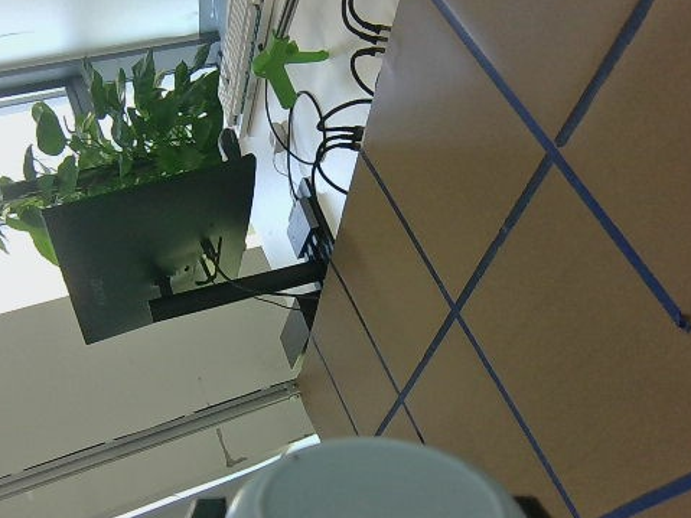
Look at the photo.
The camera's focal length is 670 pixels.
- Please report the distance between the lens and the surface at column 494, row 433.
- 70.6 centimetres
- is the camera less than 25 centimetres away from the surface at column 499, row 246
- No
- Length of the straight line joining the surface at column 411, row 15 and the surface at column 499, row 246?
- 23.2 centimetres
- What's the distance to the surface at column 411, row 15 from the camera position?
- 64.2 centimetres
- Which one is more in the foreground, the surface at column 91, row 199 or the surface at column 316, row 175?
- The surface at column 91, row 199
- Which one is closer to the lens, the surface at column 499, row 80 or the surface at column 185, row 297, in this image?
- The surface at column 499, row 80
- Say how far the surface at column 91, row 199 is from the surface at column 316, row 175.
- 37.0 centimetres
